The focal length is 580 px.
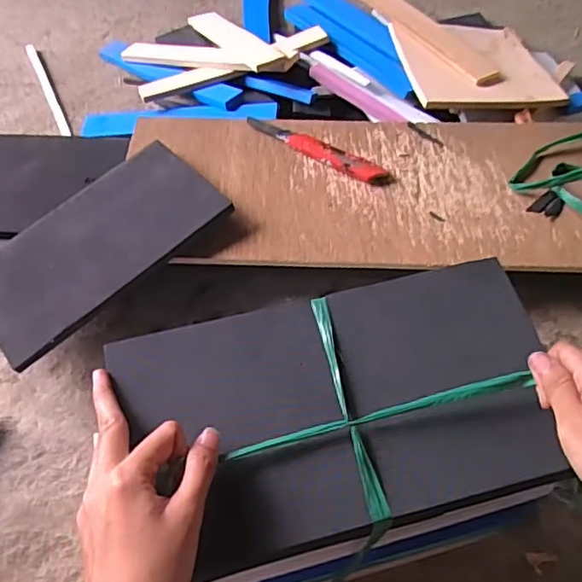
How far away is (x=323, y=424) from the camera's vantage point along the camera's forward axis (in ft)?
1.18

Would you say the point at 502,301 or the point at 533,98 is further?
the point at 533,98

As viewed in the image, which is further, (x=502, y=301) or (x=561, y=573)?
(x=561, y=573)

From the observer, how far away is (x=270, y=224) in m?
0.67

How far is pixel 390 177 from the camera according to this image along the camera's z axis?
0.70 meters

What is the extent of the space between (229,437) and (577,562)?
387mm

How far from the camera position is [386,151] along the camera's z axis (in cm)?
73.1

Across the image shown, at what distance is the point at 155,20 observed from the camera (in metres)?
1.01

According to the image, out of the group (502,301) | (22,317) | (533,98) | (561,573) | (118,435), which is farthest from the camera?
(533,98)

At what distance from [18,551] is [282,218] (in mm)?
436

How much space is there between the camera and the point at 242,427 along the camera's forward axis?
36.4 cm

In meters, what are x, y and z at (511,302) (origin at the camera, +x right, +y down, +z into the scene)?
(0.148, 0.008, 0.388)

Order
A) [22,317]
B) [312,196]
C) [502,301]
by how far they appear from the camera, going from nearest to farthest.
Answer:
[502,301], [22,317], [312,196]

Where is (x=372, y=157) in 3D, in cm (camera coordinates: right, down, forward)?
(10.2, -16.7, 72.4)

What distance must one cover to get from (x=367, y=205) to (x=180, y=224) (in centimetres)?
22.0

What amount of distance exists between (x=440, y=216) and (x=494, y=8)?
0.55 m

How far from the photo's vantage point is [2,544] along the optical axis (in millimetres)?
558

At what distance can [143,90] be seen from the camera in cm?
84.4

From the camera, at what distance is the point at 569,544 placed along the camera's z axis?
0.55m

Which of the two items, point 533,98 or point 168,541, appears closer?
point 168,541

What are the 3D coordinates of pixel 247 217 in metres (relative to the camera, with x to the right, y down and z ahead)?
(-0.050, -0.086, 0.677)

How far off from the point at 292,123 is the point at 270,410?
0.49m

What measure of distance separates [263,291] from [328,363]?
0.33m
